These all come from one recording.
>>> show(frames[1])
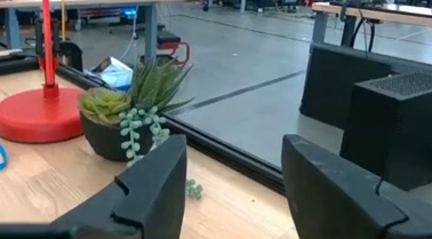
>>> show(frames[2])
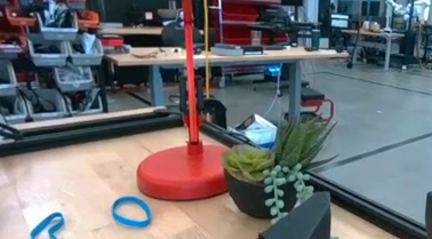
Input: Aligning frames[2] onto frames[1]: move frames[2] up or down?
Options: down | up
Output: up
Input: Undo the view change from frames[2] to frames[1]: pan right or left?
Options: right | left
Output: left
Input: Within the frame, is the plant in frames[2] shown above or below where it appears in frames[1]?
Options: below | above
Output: below
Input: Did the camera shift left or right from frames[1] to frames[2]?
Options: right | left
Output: left
